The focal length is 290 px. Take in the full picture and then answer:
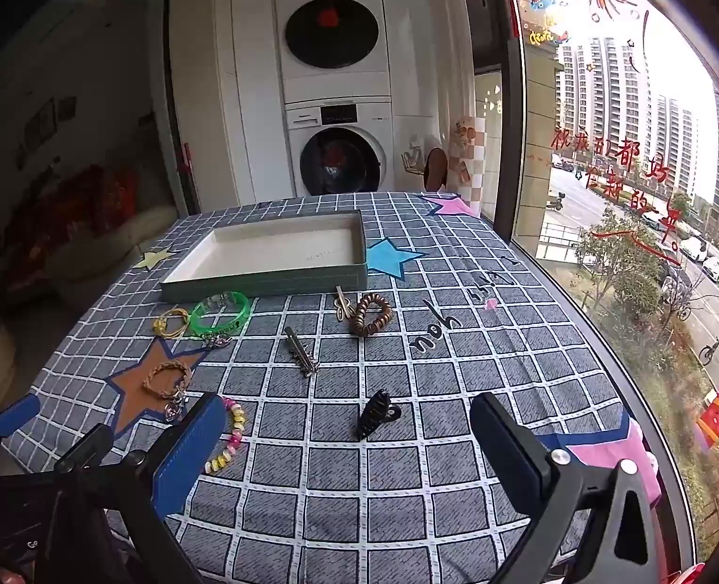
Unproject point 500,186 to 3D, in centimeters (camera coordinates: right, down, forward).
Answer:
(69.9, -52.8, 124.8)

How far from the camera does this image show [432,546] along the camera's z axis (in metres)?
0.124

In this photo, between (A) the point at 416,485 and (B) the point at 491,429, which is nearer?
(B) the point at 491,429

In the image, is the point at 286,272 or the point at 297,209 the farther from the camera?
the point at 297,209

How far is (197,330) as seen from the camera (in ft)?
0.957

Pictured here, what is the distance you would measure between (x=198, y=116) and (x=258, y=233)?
111.5 centimetres

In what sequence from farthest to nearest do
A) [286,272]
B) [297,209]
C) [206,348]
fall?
1. [297,209]
2. [286,272]
3. [206,348]

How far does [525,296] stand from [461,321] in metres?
0.112

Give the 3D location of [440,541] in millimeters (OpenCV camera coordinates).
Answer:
(53, 154, 126)

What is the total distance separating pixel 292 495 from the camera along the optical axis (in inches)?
6.19

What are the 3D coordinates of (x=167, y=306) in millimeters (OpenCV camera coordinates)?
(-276, 16, 351)

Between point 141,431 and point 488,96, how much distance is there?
186.1 centimetres

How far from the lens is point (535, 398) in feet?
0.683

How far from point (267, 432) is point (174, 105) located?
159.8 centimetres

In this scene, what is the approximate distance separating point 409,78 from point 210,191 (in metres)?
1.259

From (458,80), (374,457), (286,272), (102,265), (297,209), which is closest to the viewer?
(374,457)

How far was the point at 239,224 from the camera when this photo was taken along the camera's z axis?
1.669 ft

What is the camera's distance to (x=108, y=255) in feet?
3.234

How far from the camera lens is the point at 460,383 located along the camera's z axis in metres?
0.231

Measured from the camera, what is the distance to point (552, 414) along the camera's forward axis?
0.628 feet

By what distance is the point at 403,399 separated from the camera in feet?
0.731

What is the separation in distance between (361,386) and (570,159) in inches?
46.25

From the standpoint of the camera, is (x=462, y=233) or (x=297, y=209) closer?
(x=462, y=233)
